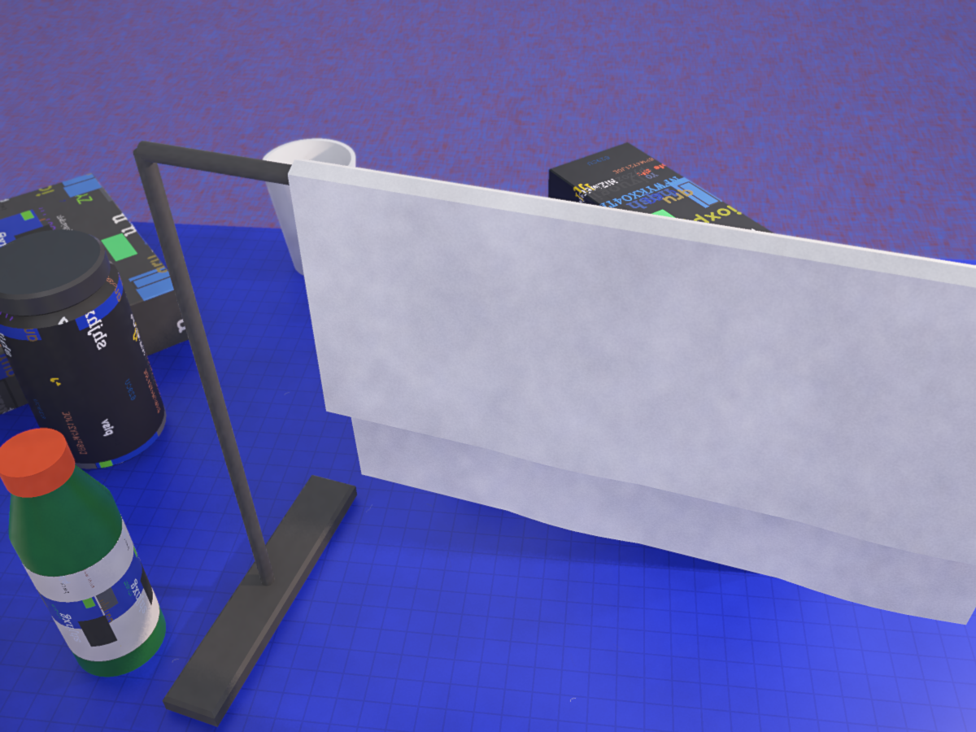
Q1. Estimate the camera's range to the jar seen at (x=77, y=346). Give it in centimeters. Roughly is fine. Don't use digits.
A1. fifty-four centimetres

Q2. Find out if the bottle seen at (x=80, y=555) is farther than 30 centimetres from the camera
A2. yes

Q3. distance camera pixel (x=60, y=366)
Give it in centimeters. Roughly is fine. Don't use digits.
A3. fifty-four centimetres

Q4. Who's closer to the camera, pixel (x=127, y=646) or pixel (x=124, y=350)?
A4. pixel (x=127, y=646)

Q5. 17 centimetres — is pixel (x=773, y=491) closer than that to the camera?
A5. no

